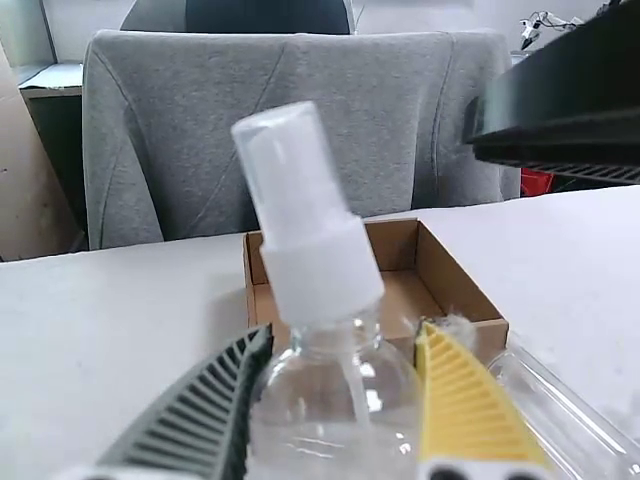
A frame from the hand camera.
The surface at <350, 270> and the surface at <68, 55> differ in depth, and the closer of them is the surface at <350, 270>.
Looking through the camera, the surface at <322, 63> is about 46.8 cm away.
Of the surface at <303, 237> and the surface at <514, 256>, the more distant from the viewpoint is the surface at <514, 256>.
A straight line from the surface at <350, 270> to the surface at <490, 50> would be 49.3 cm long.
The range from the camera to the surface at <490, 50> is 52.5 cm.
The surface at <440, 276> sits 39.5 cm from the camera.
